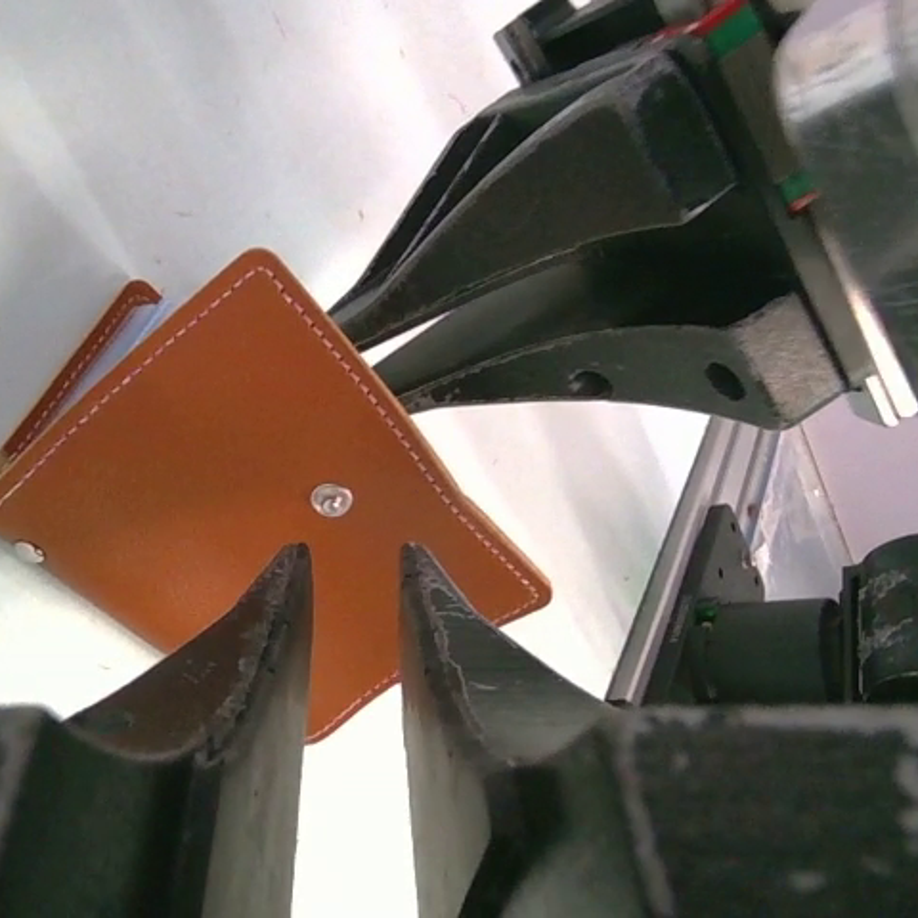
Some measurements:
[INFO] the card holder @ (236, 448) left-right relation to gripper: left
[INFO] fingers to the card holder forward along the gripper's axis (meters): 0.028
